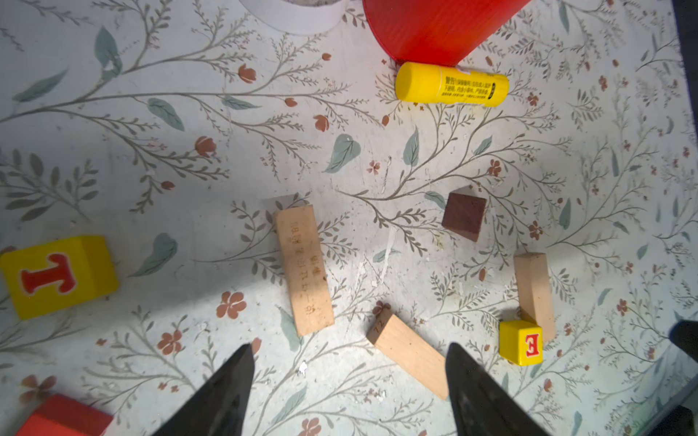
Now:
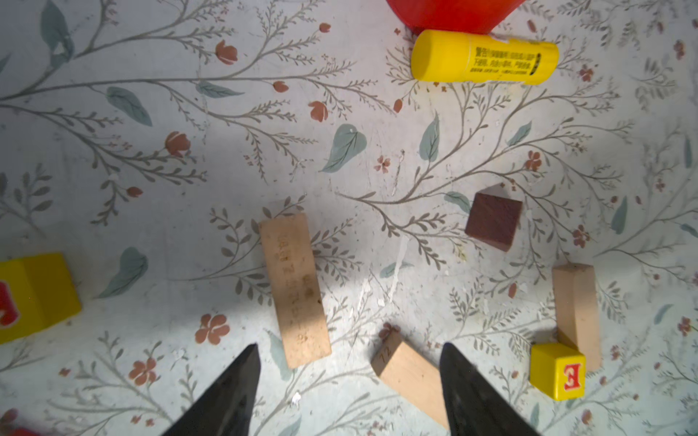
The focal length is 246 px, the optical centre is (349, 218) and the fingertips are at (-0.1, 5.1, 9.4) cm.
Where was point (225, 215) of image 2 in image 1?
[244, 207]
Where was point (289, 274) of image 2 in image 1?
[300, 255]
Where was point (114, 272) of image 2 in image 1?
[148, 254]
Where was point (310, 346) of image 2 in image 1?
[317, 316]
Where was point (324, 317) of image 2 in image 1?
[328, 293]
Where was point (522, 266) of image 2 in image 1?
[489, 254]
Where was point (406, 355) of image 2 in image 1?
[396, 326]
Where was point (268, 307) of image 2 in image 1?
[279, 286]
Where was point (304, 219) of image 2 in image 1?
[312, 210]
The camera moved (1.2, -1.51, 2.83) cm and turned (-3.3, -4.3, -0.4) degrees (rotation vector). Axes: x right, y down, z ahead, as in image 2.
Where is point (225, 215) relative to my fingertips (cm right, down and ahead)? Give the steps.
Match in image 1: (244, 207)
Lens distortion: small
Without the rotation = (244, 207) rotated by (3.3, 4.3, 0.4) degrees = (265, 193)
Parallax in x = 265 − 225 = 40 px
Pixels from centre = 265 − 349 = -84 px
Depth = (focal length × move right − pixels from centre × move ahead) ÷ parallax = (246 × 1.2 − (-84) × 2.83) ÷ 40 = (295.2 − (-237.72)) ÷ 40 = 532.92 ÷ 40 = 13.3 cm
Right of the camera = (x − centre x) × depth ÷ focal length = (225 − 349) × 13.3 ÷ 246 = -6.7 cm
Down from the camera = (y − centre y) × depth ÷ focal length = (215 − 218) × 13.3 ÷ 246 = -0.2 cm
From the fingertips = (right, down, depth) − fingertips = (-6.7, -0.2, 13.3) − (-0.1, 5.1, 9.4) = (-6.6, -5.3, 3.9) cm
Between the fingers? no
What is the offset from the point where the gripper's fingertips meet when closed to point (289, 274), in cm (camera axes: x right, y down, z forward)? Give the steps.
Match in image 1: (300, 255)
Lens distortion: small
Without the rotation = (300, 255) rotated by (3.3, 4.3, 0.4) degrees = (319, 240)
Parallax in y = 240 − 274 = -34 px
Pixels from centre = 240 − 218 = 22 px
Depth = (focal length × move down − pixels from centre × move ahead) ÷ parallax = (246 × (-1.51) − 22 × 2.83) ÷ (-34) = (-371.46 − 62.26) ÷ (-34) = -433.72 ÷ (-34) = 12.8 cm
Right of the camera ≈ -3.1 cm
Down from the camera ≈ 2.7 cm
From the fingertips = (right, down, depth) − fingertips = (-3.1, 2.7, 12.8) − (-0.1, 5.1, 9.4) = (-3.0, -2.4, 3.4) cm
Between the fingers? no
